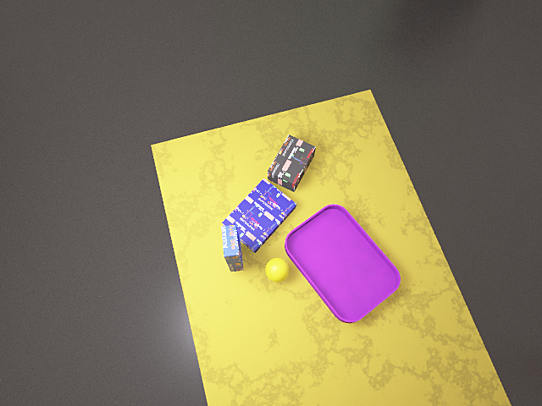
Between the box at <232, 248> and the book at <260, 214>, what's closest to the camera?
the box
How far into the scene is the tray at <341, 263>, counting from the camera?
roughly 4.0 ft
What is the direct line distance between the ball at <277, 270> and pixel <80, 12>?
roughly 6.8 ft
If I'm looking through this camera, how far away is the ball at <277, 270>?
roughly 3.8 ft
Could you check which is nearer to the camera, pixel <386, 293> or pixel <251, 63>?
pixel <386, 293>
How far off is pixel <80, 12> from whoever took this picture?
roughly 7.9 ft
Find the depth of pixel <35, 162>.
roughly 6.8 ft
